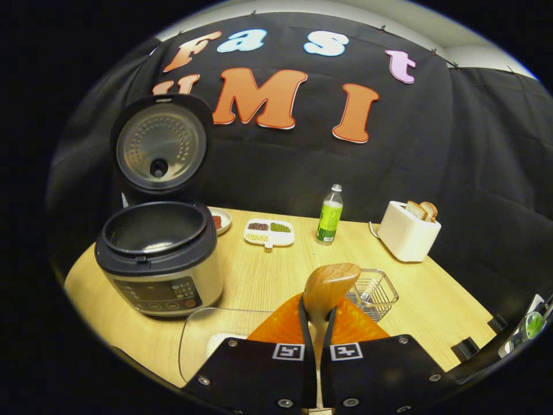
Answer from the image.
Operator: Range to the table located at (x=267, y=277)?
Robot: 15.3 inches.
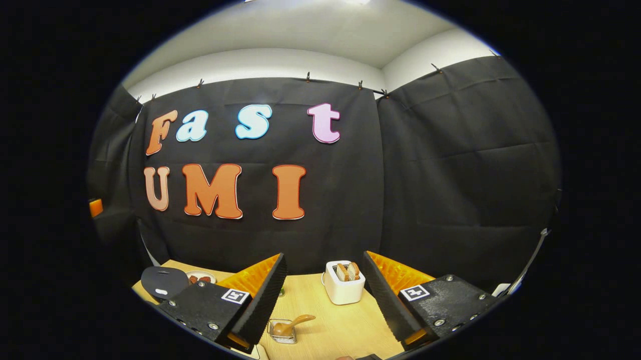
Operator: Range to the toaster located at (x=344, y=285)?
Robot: 17.5 inches.
